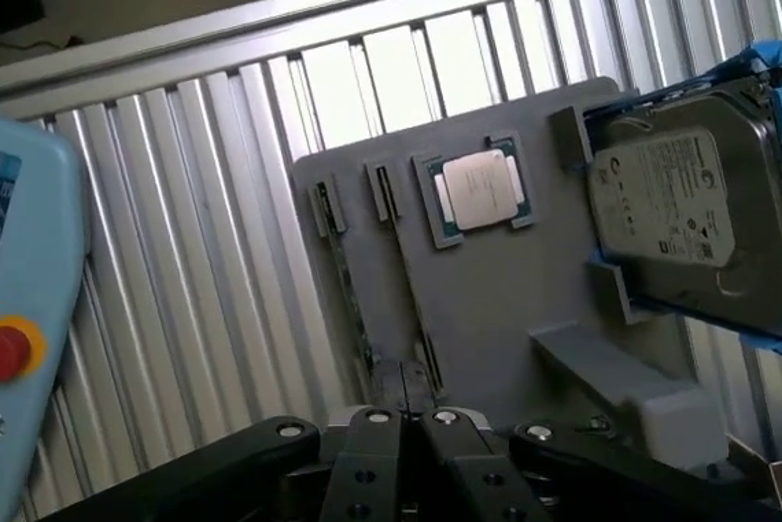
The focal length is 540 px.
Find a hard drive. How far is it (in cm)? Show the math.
Location: (689, 182)
Opposite edges: (678, 95), (706, 317)
Size in the image = sqrt((706 - 678)**2 + (317 - 95)**2) = 224 px
Physical size ~ 10.2 cm
Depth = focal length * physical size / size in the image = 540 * 10.2 / 224 = 24.6 cm
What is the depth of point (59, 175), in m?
0.306
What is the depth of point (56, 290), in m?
0.308
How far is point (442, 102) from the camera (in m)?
0.341
